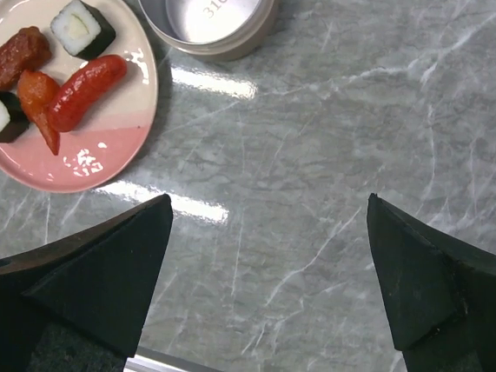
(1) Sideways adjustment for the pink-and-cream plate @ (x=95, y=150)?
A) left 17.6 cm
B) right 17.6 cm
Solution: A) left 17.6 cm
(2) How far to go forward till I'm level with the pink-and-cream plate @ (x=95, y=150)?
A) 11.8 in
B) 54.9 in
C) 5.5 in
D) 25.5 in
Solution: C) 5.5 in
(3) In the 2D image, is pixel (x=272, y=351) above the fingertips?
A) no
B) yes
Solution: A) no
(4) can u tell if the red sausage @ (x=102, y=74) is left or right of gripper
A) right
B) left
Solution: B) left
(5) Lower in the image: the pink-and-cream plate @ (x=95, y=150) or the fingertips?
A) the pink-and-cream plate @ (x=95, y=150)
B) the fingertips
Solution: B) the fingertips
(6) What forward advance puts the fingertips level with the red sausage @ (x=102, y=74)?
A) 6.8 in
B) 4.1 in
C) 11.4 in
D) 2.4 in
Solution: A) 6.8 in
